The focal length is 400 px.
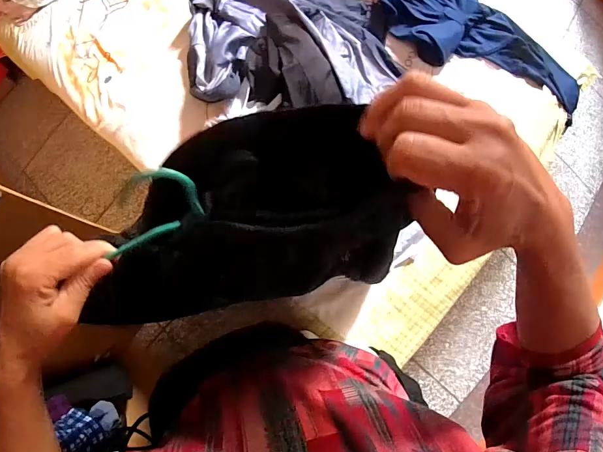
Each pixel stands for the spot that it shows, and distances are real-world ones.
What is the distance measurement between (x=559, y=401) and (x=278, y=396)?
0.791 ft

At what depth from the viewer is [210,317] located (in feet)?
4.695

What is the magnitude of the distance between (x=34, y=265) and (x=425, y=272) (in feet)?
2.544

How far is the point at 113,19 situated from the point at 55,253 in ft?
3.585

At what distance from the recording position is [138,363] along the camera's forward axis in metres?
1.378

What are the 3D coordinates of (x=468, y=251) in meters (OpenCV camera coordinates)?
(0.094, 0.013, 0.209)

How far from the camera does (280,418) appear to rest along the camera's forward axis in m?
0.298

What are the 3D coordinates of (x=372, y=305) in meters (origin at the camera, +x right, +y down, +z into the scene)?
(0.155, 0.169, 0.842)

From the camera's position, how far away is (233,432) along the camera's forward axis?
0.291m

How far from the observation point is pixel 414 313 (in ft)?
2.817

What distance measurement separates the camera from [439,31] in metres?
0.941

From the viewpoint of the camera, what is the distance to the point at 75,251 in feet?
0.851

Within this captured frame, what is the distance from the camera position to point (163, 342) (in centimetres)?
137.0

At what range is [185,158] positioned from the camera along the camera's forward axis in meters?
0.285

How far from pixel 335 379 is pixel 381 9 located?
102.2cm

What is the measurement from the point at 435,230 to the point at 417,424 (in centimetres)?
16.9

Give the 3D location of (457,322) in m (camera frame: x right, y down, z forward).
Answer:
(0.578, 0.340, 1.353)

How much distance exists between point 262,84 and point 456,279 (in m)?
0.642
